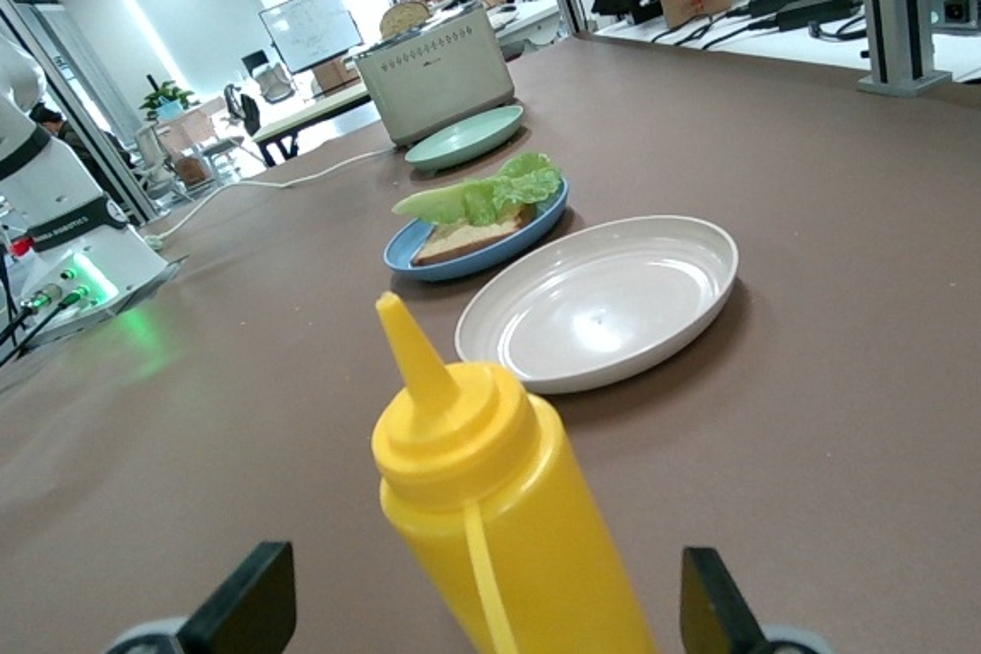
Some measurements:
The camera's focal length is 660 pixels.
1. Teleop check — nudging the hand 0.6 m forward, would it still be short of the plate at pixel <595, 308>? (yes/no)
No
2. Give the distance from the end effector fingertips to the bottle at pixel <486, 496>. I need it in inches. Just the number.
1.2
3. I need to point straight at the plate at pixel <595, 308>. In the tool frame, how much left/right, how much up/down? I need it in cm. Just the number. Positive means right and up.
(5.4, 3.3)
